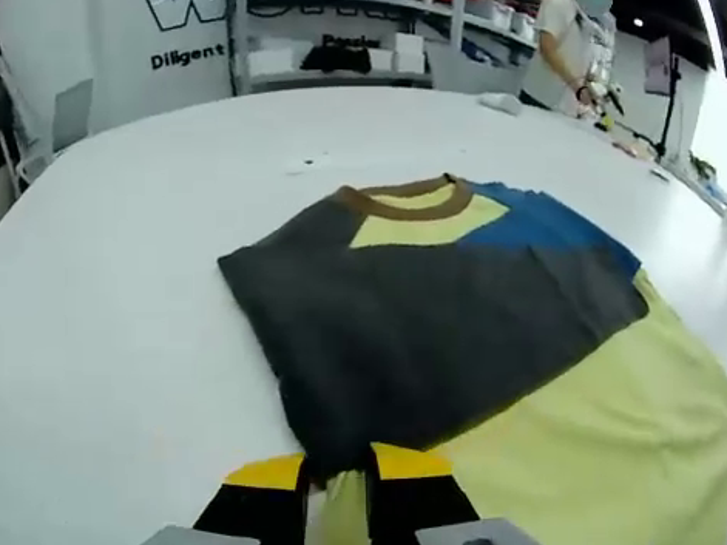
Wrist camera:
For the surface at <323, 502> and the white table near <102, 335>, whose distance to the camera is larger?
the white table near <102, 335>
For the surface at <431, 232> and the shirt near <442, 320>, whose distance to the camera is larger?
the surface at <431, 232>
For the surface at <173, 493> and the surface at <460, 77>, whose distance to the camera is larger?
the surface at <460, 77>
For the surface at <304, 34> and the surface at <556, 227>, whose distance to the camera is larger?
the surface at <304, 34>
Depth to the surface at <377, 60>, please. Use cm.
188.6 centimetres
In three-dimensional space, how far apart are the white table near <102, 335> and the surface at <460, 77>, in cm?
159.2 centimetres
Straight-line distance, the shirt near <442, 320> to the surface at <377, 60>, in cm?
225.4 centimetres
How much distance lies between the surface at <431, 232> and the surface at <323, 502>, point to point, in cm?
19.1 centimetres
